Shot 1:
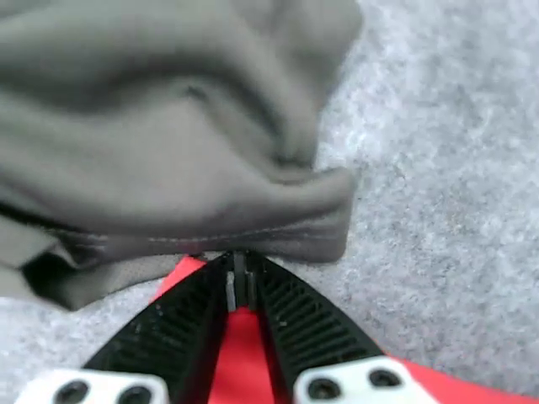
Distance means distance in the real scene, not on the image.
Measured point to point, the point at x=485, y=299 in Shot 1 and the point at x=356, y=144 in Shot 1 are 7 cm apart.
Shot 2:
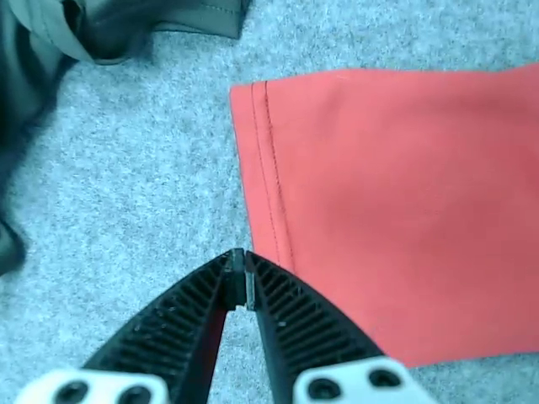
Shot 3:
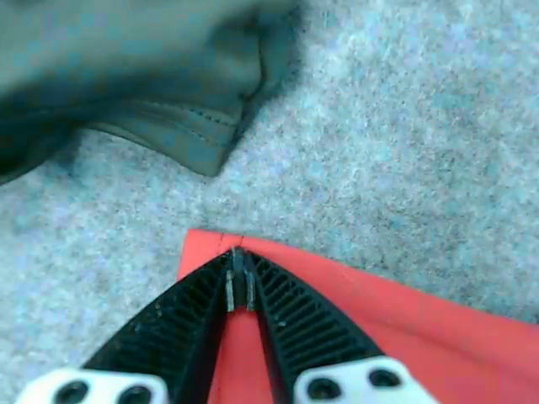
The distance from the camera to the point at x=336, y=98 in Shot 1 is 11 cm.
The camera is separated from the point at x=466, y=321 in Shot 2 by 19 cm.
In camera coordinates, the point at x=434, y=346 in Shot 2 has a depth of 19 cm.
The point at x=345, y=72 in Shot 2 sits 18 cm from the camera.
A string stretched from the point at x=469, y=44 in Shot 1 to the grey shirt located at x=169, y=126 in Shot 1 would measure 9 cm.
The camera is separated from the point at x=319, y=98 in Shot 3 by 12 cm.
